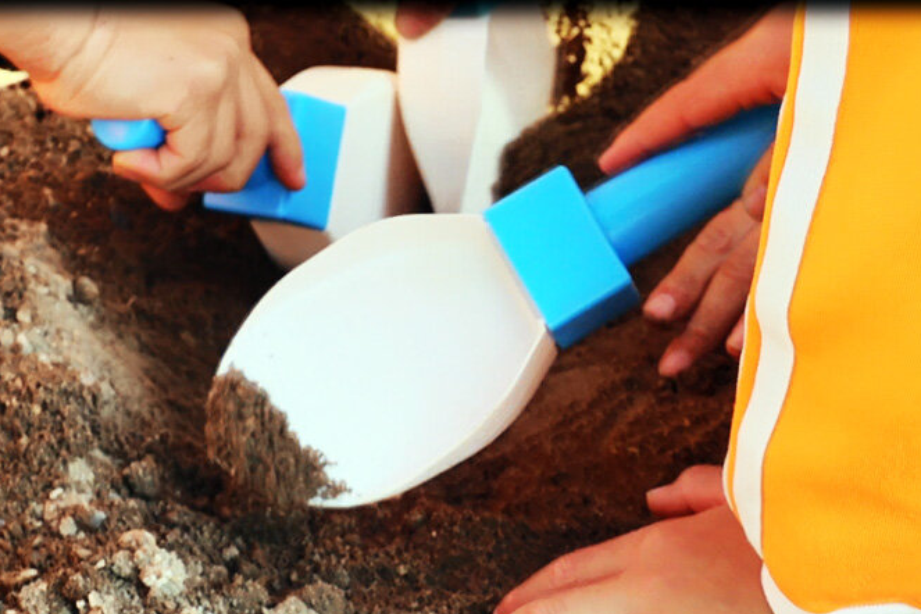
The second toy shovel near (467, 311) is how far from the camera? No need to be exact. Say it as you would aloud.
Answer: Six hundred thirteen millimetres.
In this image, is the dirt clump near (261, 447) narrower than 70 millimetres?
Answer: Yes.
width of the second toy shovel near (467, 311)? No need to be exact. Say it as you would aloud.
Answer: Eighty millimetres.
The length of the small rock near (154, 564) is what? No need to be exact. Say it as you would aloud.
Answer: Twenty-seven millimetres.
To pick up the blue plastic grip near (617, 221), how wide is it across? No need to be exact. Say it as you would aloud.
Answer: Fifty-four millimetres.
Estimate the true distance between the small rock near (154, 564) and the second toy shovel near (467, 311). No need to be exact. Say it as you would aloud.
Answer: One hundred fifty-two millimetres.
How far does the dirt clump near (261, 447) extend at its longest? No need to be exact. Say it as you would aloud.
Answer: Fifty-two millimetres.
